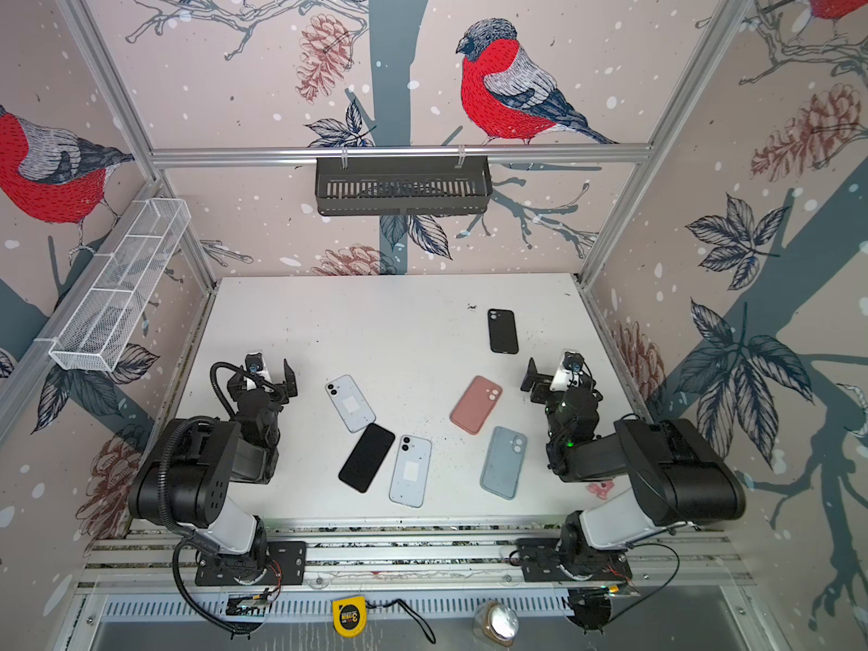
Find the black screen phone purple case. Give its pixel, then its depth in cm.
(362, 465), 87.8 cm
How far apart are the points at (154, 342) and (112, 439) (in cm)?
25.8
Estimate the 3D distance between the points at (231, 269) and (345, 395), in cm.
58.2
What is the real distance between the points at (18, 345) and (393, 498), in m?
0.725
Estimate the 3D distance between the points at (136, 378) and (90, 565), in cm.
37.4
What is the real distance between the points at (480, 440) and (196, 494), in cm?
64.0
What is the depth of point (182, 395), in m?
0.993
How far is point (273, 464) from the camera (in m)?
0.723
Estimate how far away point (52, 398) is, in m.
0.693
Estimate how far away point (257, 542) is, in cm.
66.3
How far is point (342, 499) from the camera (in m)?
0.837
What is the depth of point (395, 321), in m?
1.126
